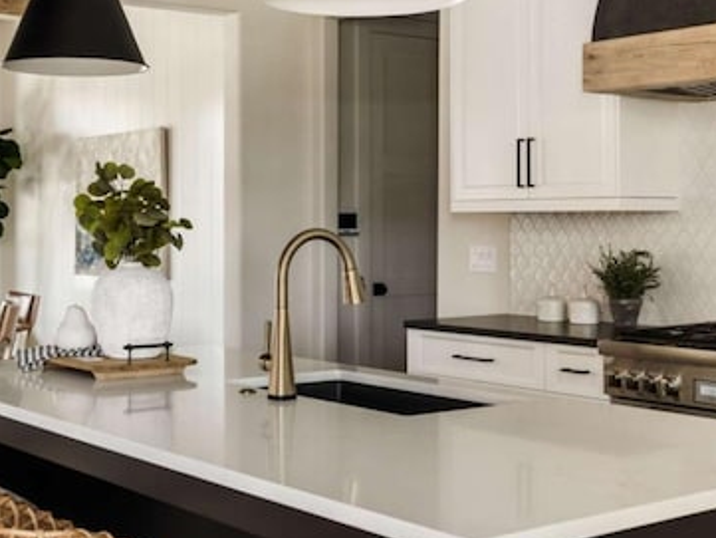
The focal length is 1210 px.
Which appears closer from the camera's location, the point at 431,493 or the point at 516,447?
the point at 431,493

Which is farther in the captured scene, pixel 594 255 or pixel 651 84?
pixel 594 255

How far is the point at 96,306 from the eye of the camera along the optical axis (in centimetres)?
312

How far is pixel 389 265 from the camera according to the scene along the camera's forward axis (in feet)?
22.2

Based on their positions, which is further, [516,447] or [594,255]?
[594,255]

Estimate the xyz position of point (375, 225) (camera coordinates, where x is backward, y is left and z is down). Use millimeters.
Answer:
(-6642, -97, -239)

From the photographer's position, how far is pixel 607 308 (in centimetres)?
477

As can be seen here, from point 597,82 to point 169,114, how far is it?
12.1 ft

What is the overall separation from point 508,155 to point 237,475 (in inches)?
118

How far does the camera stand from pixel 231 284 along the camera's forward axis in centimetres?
611

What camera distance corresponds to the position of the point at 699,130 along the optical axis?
4.48 metres

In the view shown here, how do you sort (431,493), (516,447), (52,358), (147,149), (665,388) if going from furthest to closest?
1. (147,149)
2. (665,388)
3. (52,358)
4. (516,447)
5. (431,493)

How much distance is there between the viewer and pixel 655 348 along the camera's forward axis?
388cm

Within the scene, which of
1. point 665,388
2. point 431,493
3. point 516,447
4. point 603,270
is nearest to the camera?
point 431,493

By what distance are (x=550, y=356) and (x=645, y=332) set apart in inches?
15.4

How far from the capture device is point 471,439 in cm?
213

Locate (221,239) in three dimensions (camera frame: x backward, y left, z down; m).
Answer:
(-6.57, 0.74, -0.16)

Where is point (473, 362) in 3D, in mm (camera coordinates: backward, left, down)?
(-4589, -430, 349)

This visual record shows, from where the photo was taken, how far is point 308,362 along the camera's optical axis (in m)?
3.28

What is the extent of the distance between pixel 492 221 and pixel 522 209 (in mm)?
607

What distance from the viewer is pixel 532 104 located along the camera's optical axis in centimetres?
456

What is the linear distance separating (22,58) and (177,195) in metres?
4.13

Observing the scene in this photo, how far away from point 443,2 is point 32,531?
4.44ft
